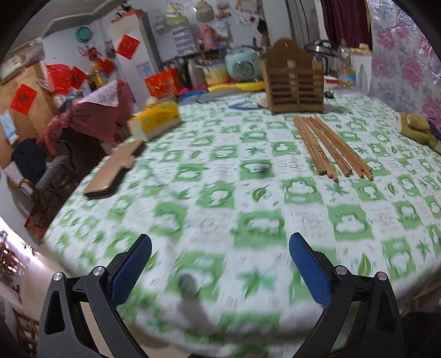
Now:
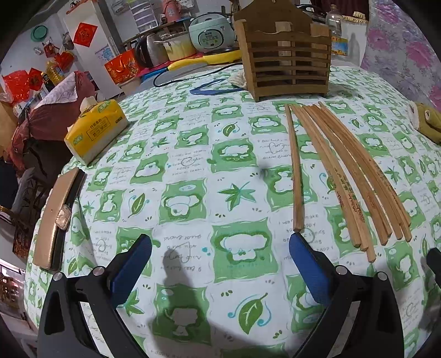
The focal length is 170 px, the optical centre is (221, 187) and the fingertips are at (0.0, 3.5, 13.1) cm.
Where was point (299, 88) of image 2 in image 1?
[302, 106]
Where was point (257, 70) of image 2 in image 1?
[274, 94]
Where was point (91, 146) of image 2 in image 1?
[154, 128]
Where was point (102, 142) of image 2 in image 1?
[162, 128]
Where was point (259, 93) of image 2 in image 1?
[275, 109]
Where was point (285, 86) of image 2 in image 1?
[292, 105]
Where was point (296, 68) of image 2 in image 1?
[299, 93]
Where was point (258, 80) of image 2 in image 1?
[274, 100]
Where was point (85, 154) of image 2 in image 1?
[149, 133]
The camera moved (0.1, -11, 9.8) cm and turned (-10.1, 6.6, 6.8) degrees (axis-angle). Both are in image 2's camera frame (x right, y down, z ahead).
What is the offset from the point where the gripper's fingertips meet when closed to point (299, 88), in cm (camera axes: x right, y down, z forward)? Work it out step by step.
In image 1: (302, 106)
Lens distortion: too large to triangulate
Estimated depth ≈ 22.4 cm
Right of the camera ≈ 12.9 cm
Down from the camera ≈ -16.5 cm
Offset = (right, down, depth) - fingertips = (12.9, -16.5, 22.4) - (0.0, 3.5, 13.1) = (12.9, -20.0, 9.3) cm
Between the fingers? no
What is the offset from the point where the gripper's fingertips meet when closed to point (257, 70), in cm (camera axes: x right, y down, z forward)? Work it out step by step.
In image 1: (274, 94)
Lens distortion: too large to triangulate
Estimated depth ≈ 20.3 cm
Right of the camera ≈ 5.4 cm
Down from the camera ≈ -17.3 cm
Offset = (right, down, depth) - fingertips = (5.4, -17.3, 20.3) - (0.0, 3.5, 13.1) = (5.4, -20.8, 7.2) cm
Between the fingers? no
